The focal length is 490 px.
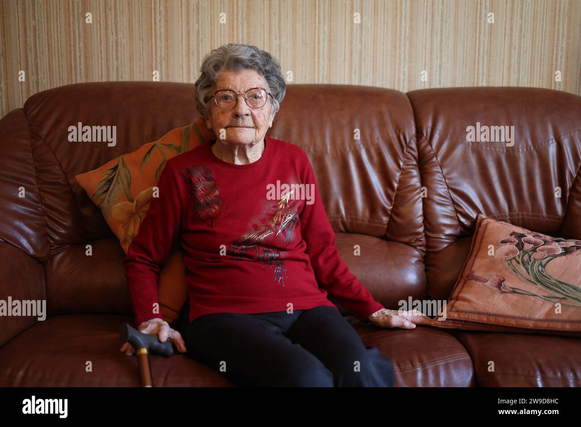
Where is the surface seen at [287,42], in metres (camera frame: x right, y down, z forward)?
(-0.01, -0.80, 2.30)

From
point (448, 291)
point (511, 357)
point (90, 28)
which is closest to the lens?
point (511, 357)

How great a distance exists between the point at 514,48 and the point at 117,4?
6.09 ft

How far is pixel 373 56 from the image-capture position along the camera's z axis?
2326mm

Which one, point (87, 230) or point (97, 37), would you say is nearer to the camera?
point (87, 230)

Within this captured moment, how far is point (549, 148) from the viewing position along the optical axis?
6.32 feet

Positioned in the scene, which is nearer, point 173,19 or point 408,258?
point 408,258

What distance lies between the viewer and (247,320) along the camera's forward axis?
4.61ft

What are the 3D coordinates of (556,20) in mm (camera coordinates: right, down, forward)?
(1242, -902, 2307)

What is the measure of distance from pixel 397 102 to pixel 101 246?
1290 millimetres

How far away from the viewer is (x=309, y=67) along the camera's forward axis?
2.33 m

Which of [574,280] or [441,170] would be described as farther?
[441,170]

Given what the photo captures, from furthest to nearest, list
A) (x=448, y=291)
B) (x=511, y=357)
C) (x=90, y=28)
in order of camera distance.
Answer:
(x=90, y=28)
(x=448, y=291)
(x=511, y=357)

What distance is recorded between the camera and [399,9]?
2291mm

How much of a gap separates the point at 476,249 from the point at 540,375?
1.69 ft

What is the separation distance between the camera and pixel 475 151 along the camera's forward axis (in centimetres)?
194

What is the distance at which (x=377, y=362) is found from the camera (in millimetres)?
1340

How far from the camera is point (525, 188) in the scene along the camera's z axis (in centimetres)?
192

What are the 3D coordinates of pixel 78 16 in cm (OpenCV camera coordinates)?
(-96, -90, 225)

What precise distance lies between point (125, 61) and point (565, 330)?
2084 mm

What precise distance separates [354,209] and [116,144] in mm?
953

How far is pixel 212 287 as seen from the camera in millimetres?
1496
